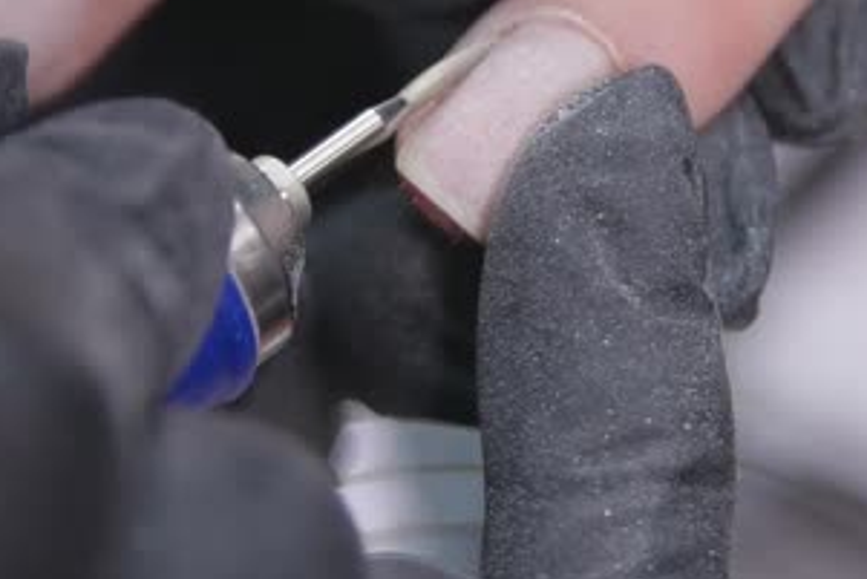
From the viewpoint of this photo, the silver shaft of drill bit @ <387, 116> is 13.8 centimeters away.
The z-distance from the camera to the spot at pixel <488, 203> is 13.8 centimeters.
The range from the camera to the spot at pixel <324, 277> is 15.7 centimeters.
The distance of the silver shaft of drill bit @ <387, 116> from the spot at pixel <324, 277> is about 2.2 centimeters.
